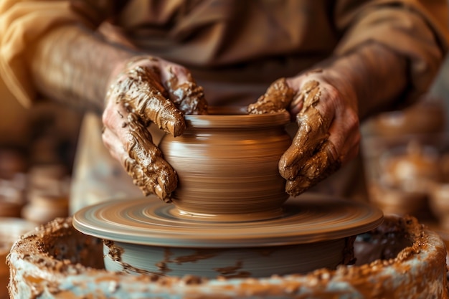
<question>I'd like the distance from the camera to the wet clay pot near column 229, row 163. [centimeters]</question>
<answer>From where the picture was taken, the wet clay pot near column 229, row 163 is about 94.4 cm away.</answer>
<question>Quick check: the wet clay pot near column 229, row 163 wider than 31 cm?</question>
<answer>No.</answer>
